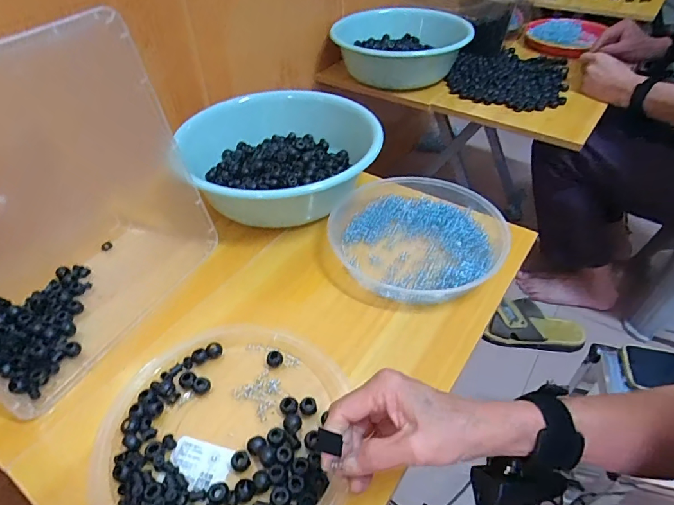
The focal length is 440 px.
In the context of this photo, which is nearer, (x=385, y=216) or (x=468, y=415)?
(x=468, y=415)

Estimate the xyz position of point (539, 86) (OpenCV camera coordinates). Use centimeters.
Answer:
(41.8, -34.3, 92.9)

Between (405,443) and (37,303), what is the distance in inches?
18.31

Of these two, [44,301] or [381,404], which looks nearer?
[381,404]

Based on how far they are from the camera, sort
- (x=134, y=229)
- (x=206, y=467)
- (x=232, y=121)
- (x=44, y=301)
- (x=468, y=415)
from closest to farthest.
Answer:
(x=468, y=415)
(x=206, y=467)
(x=44, y=301)
(x=134, y=229)
(x=232, y=121)

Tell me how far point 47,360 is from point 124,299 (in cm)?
11.2

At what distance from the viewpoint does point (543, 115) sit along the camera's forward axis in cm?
87.4

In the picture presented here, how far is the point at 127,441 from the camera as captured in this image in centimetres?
39.1

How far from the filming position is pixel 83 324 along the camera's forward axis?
1.653ft

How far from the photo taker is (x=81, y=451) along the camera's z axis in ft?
1.332

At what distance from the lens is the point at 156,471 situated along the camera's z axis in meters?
0.380

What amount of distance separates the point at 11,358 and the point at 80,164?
0.252 m

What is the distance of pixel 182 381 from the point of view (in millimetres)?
439

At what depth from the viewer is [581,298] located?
3.700ft

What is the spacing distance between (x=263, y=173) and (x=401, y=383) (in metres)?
0.429

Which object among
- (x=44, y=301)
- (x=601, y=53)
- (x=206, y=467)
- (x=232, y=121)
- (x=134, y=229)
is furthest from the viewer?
(x=601, y=53)

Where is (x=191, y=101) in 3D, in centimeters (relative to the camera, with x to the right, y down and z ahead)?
(-25.5, -26.4, 76.7)

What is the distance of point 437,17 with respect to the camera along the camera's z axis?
98.5 cm

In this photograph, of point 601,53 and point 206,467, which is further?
point 601,53

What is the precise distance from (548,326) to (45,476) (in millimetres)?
1012

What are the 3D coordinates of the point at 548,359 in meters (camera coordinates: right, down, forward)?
(0.492, 0.251, 1.029)

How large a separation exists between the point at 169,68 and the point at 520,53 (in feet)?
2.646

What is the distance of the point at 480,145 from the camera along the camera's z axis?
5.022ft
